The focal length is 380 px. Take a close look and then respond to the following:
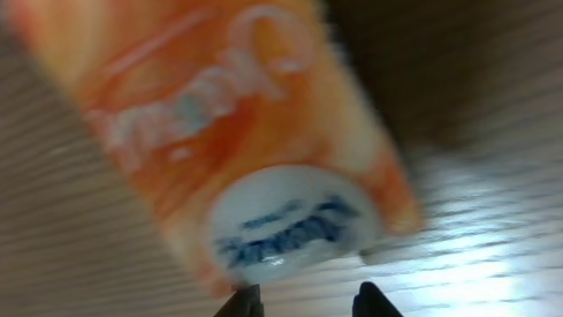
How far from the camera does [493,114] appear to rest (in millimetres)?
79

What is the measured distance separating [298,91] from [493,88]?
0.043 metres

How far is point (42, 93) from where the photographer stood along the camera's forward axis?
0.357ft

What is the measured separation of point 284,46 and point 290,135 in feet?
0.054

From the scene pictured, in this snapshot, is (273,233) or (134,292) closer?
(273,233)

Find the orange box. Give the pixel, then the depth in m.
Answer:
(221, 135), 0.075 m

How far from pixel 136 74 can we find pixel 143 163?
0.72 inches

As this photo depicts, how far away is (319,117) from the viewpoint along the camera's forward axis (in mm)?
72

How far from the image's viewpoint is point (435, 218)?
0.092 meters

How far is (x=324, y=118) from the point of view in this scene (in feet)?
0.237

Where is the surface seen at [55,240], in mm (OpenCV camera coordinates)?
(-77, 28, 131)

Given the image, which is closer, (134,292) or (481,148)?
(481,148)

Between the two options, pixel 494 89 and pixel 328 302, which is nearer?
pixel 494 89

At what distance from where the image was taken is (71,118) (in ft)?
0.358

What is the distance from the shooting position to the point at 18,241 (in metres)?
0.136

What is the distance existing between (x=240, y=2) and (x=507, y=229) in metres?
0.080

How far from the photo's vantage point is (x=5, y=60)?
0.352 ft

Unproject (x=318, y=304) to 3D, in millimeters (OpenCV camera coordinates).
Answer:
(11, 45, 112)
